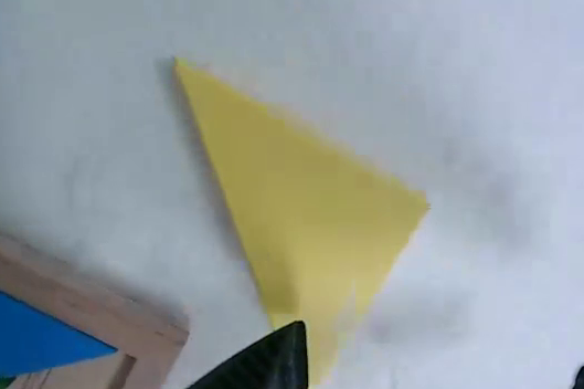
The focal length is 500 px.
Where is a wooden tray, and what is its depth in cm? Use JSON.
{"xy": [78, 295], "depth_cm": 12.9}
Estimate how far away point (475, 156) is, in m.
0.128
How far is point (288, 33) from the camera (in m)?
0.117
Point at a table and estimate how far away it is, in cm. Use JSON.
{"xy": [541, 128], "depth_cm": 12.7}
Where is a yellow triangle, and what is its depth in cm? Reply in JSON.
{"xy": [299, 217], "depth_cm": 13.2}
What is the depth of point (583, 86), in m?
0.123
